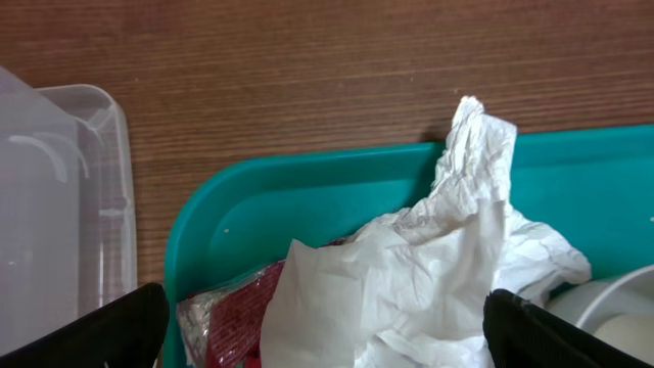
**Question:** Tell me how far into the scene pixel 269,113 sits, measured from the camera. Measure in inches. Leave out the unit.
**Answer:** 7.6

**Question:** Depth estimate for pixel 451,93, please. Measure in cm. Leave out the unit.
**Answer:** 19.7

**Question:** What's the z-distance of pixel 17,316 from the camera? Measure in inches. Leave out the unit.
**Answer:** 6.2

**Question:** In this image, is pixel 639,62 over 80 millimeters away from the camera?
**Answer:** Yes

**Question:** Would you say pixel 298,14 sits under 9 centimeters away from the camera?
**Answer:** No

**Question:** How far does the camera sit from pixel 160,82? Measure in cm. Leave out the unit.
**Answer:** 19.8

